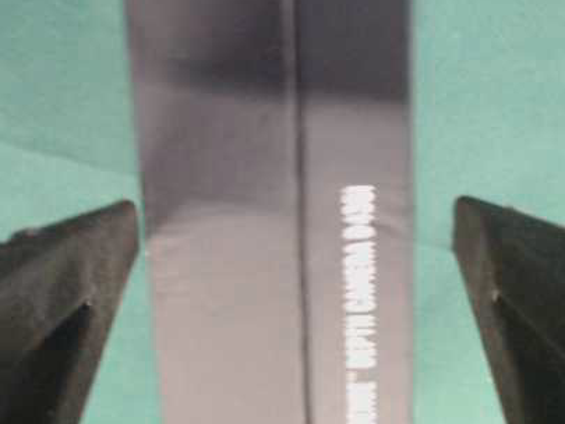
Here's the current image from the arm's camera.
The estimated depth of the spot at pixel (522, 198) from the camera is twenty-five centimetres.
From where the picture was taken, the spot at pixel (317, 359) is about seventeen centimetres away.
The camera is separated from the spot at pixel (249, 163) by sixteen centimetres.
The spot at pixel (64, 60) sits deeper in the scene than the spot at pixel (236, 135), by nine centimetres.
The spot at pixel (469, 226) lies at roughly sixteen centimetres from the camera.
The distance between the camera and the spot at pixel (356, 271) comes out to seventeen centimetres.
